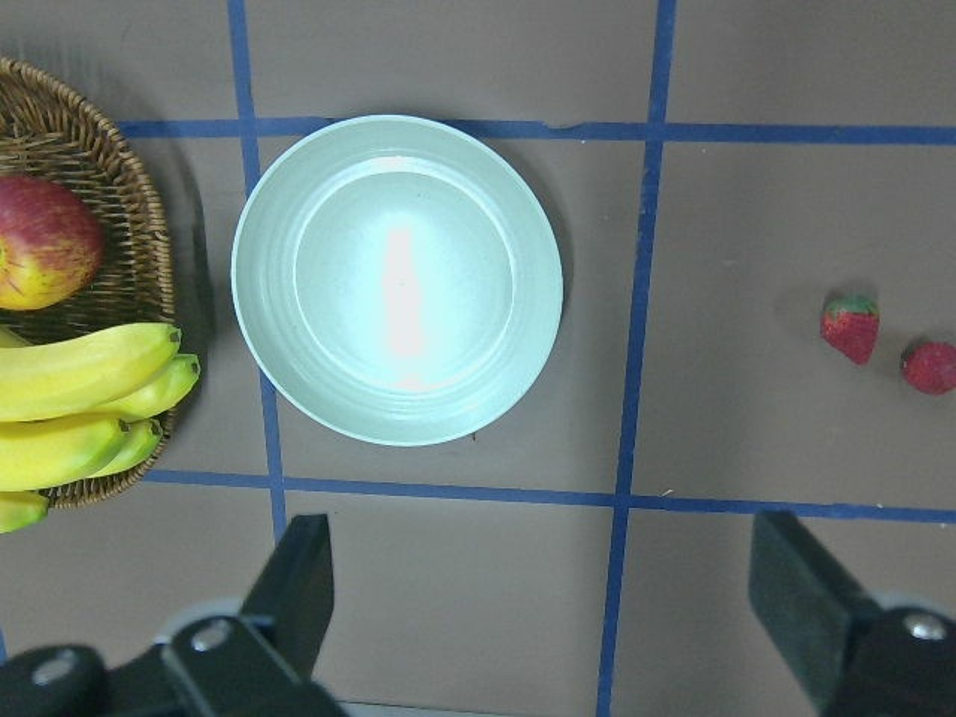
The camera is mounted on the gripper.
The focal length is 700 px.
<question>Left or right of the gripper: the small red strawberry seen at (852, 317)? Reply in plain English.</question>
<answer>To bring the tool in line with the small red strawberry seen at (852, 317), nudge it right.</answer>
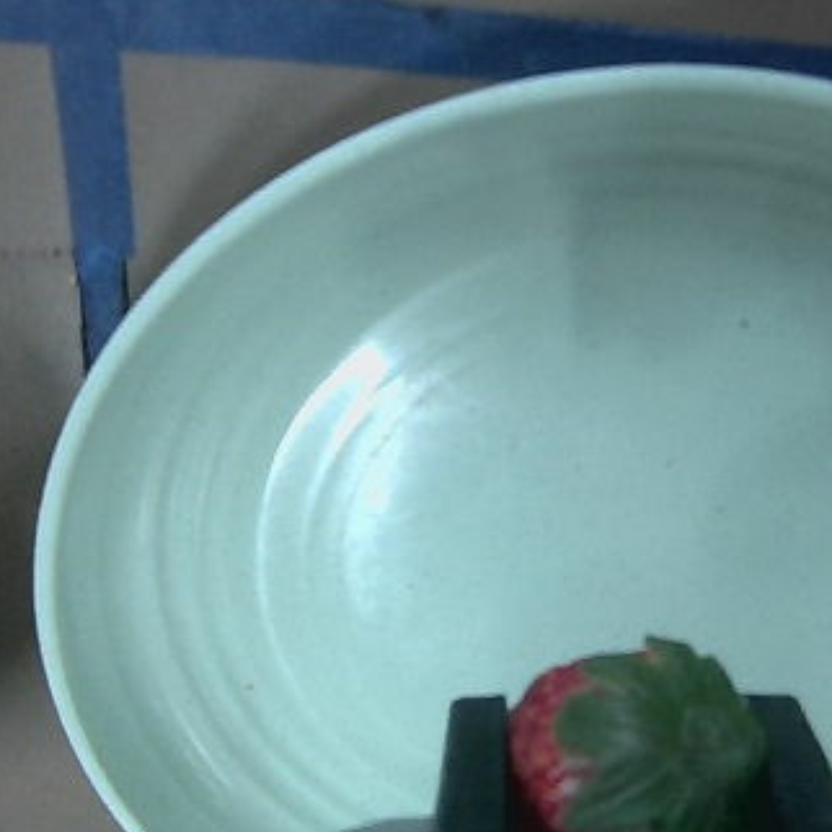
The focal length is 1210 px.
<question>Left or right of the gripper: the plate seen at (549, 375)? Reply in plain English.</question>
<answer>To bring the tool in line with the plate seen at (549, 375), nudge it left.</answer>
